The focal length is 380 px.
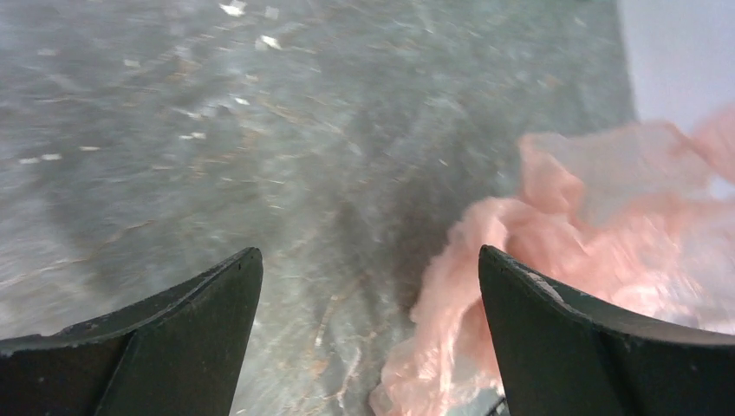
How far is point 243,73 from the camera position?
0.691ft

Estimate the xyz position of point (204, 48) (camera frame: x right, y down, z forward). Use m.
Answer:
(-0.090, -0.086, 0.198)

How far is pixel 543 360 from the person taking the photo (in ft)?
0.304

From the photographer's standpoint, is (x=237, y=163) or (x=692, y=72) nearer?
(x=237, y=163)

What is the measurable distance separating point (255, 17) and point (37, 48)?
103 mm

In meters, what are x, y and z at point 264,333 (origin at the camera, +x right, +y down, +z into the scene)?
(-0.062, 0.070, 0.212)

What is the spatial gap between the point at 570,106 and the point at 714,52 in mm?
278

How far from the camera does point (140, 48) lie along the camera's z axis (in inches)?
7.10

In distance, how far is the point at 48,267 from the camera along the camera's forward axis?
15.7 cm

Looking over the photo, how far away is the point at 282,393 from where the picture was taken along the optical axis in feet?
0.710

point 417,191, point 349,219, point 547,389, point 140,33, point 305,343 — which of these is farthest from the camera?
point 417,191

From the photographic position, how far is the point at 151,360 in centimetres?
7.5

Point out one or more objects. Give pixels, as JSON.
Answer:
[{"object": "bag", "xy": [589, 235]}]

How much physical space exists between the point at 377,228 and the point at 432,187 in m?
0.065

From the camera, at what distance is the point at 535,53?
404mm

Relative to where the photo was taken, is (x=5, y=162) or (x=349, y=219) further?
(x=349, y=219)

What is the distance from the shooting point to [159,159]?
0.183 m

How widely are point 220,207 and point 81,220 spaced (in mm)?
60
